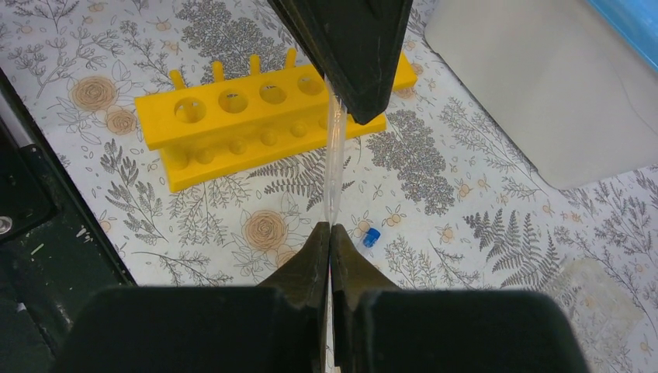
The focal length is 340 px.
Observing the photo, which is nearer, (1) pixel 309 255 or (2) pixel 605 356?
(1) pixel 309 255

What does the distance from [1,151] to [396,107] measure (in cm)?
38.3

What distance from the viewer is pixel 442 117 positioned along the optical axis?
41.0cm

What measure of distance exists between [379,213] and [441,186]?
8.3 centimetres

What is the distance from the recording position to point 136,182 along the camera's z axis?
0.31 m

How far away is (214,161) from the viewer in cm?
31.5

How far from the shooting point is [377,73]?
116mm

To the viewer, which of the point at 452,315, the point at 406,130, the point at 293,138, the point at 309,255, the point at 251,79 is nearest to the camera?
the point at 452,315

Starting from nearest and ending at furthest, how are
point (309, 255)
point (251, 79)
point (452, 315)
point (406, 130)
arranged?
1. point (452, 315)
2. point (309, 255)
3. point (251, 79)
4. point (406, 130)

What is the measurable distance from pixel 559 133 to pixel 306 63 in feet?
0.95

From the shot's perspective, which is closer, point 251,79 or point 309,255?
point 309,255

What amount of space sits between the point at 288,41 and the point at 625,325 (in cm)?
50.2

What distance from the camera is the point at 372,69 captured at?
114 millimetres

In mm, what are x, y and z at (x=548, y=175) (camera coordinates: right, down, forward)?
(261, -18, 401)

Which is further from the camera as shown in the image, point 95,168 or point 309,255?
point 95,168

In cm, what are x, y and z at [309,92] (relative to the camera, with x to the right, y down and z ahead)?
(-1.9, -8.1, 27.9)

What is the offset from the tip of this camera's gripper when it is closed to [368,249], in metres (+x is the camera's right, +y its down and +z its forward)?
(0.037, 0.041, 0.185)

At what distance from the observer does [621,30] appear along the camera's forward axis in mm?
260

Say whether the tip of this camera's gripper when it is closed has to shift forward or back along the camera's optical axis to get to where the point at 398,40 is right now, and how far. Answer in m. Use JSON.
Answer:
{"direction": "back", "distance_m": 0.036}

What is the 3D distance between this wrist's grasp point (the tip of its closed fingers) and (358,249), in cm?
19.0

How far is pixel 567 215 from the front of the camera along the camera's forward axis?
403mm

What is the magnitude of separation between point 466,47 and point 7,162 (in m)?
0.47

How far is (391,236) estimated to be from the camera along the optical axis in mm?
345

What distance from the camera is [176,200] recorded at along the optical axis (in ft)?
1.02

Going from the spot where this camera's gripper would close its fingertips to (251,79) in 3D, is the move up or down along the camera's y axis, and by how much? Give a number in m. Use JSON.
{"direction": "up", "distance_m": 0.106}

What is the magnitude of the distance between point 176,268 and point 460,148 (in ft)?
1.09

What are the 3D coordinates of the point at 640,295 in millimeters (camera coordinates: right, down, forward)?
(361, 123, 390)
